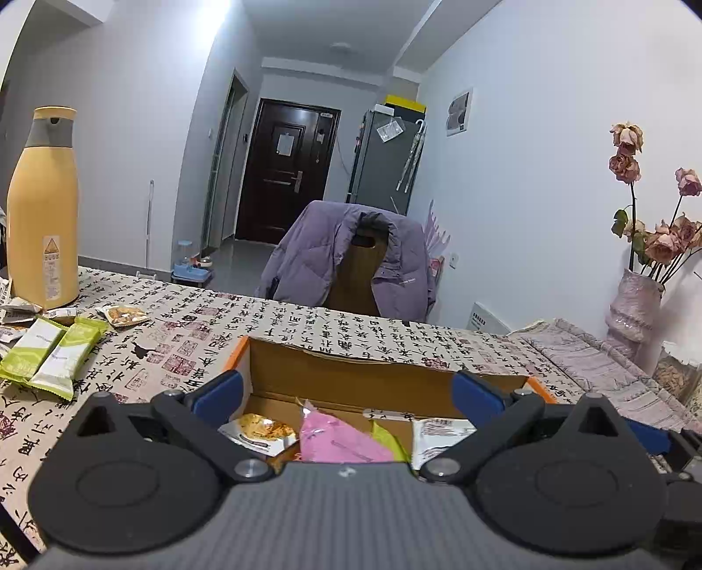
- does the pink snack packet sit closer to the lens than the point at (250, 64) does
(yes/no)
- yes
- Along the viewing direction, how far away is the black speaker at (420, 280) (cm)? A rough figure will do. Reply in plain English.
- I can't answer that: there isn't a black speaker in the photo.
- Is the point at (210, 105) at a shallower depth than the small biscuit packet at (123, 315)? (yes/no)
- no
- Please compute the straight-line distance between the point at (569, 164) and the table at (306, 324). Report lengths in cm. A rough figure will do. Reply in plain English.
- The straight-line distance between the point at (569, 164) and the table at (306, 324) is 112 centimeters.
